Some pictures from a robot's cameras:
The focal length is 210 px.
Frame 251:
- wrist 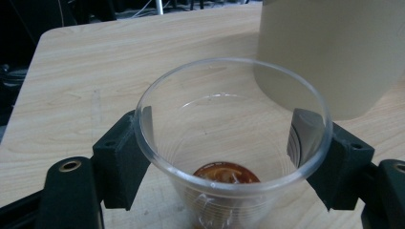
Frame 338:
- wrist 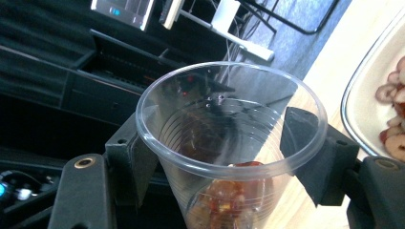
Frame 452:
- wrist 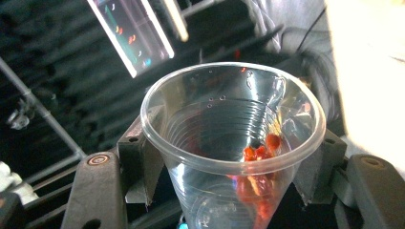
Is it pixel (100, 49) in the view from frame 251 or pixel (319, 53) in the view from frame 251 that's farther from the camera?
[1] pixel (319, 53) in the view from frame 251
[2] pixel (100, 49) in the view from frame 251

[2] pixel (100, 49) in the view from frame 251

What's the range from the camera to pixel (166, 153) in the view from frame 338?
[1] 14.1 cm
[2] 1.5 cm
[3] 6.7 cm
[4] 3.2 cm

[3] 6.7 cm

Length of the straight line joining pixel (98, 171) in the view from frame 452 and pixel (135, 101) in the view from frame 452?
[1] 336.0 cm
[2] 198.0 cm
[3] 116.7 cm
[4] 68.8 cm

[2] 198.0 cm

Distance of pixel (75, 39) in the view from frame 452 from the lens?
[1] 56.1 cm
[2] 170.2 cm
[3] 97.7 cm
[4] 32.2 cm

[2] 170.2 cm

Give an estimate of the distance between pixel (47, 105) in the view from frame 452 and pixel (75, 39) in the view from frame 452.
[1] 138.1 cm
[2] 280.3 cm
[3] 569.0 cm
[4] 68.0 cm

[4] 68.0 cm

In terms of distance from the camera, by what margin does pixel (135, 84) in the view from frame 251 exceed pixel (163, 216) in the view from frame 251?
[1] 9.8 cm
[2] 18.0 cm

[1] 9.8 cm

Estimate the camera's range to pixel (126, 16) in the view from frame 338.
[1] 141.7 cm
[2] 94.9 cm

[1] 141.7 cm

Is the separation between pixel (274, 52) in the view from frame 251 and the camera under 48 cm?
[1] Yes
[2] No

[1] Yes

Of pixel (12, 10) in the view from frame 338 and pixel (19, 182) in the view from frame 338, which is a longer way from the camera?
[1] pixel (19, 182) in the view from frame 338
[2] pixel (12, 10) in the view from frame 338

[2] pixel (12, 10) in the view from frame 338

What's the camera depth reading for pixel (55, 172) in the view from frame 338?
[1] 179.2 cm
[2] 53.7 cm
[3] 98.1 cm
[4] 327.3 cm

[3] 98.1 cm

